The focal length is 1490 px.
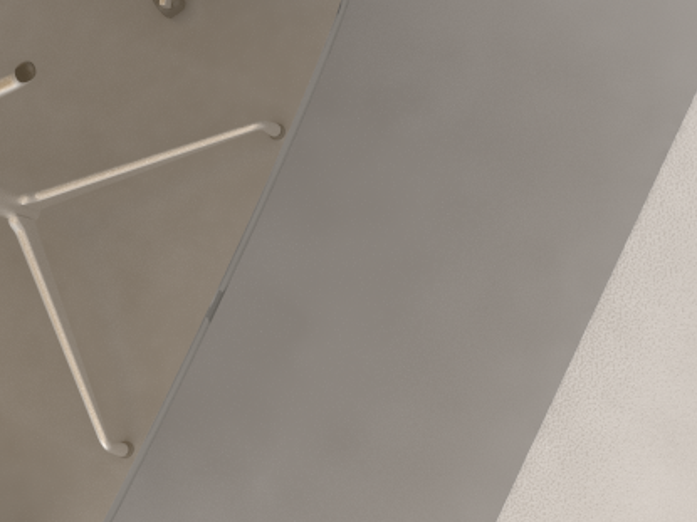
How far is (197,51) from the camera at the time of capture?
81.6 inches

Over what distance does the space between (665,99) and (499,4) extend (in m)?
0.36

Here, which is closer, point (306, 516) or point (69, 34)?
point (69, 34)

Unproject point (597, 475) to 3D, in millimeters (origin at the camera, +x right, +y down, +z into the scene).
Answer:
(434, 376, 2574)

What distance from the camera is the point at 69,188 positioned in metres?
2.10

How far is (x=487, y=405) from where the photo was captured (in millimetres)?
2634

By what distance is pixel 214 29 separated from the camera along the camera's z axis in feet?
6.79

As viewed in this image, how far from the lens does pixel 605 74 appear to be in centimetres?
265

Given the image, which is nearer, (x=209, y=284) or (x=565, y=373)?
(x=209, y=284)

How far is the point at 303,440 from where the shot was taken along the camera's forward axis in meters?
2.72

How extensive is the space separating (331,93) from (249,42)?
732mm

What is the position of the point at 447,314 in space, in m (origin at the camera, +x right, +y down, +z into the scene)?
(0.18, 0.10, 2.67)

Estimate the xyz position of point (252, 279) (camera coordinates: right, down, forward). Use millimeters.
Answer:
(-173, 34, 2777)

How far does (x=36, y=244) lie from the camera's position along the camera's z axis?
2103mm

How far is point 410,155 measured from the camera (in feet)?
8.94

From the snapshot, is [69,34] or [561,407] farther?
[561,407]

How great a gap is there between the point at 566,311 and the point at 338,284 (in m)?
0.42

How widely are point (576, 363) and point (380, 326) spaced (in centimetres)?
36

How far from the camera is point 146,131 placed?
2079 mm

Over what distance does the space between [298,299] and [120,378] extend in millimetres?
739

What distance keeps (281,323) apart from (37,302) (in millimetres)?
729
